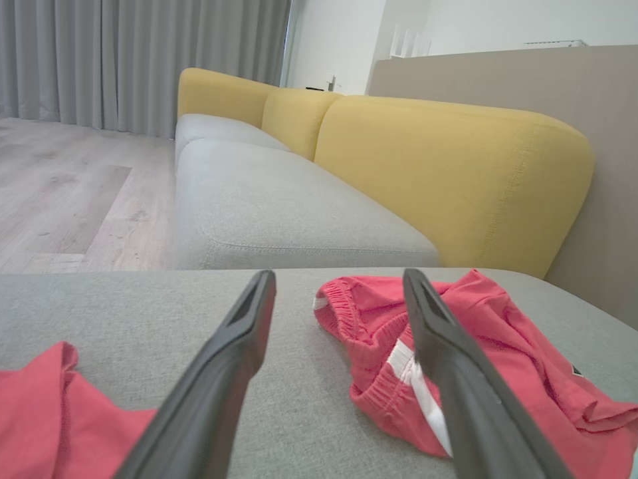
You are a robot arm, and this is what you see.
(1) Compare the depth of the yellow backrest at (443, 165) and the spot at pixel (500, 334). Which is farther?
Solution: the yellow backrest at (443, 165)
(2) Determine whether the spot at pixel (310, 59) or the spot at pixel (465, 181) is closer to the camera.
Solution: the spot at pixel (465, 181)
(3) How far from the camera would you say the spot at pixel (266, 76) is (centimeters)?
Solution: approximately 327.5 cm
(4) From this vantage point, how far off is the spot at pixel (436, 70) (centimeters)?
Solution: approximately 132.0 cm
(5) Give me the depth of the spot at pixel (72, 321). In centimeters, please.
Solution: approximately 25.3 cm
(6) camera to the spot at pixel (28, 117) distance pls
In centimeters, please.
Solution: approximately 271.1 cm
